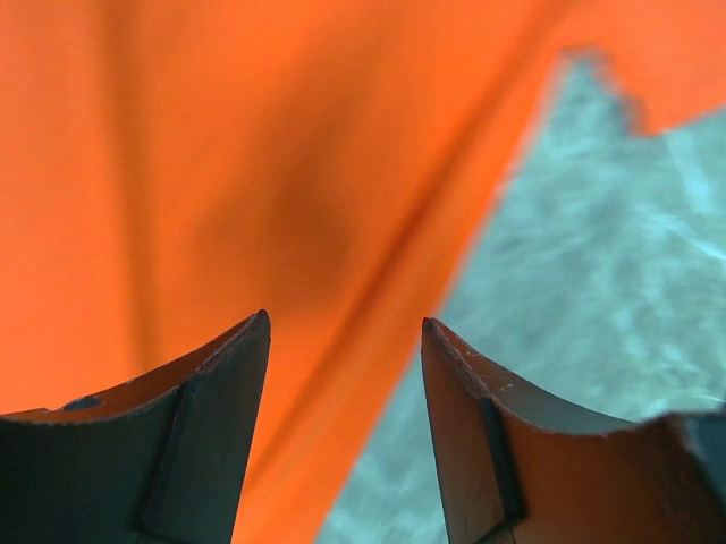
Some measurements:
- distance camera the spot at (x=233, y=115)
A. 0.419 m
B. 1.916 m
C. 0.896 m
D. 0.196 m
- D. 0.196 m
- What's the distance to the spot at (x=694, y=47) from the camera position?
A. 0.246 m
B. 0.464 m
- A. 0.246 m
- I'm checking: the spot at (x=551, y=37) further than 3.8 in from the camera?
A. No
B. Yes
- B. Yes
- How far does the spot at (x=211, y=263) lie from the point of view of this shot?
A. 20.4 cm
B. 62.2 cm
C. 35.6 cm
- A. 20.4 cm
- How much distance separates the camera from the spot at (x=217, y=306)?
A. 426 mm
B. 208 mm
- B. 208 mm
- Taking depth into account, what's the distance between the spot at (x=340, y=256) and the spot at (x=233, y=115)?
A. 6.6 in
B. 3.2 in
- B. 3.2 in
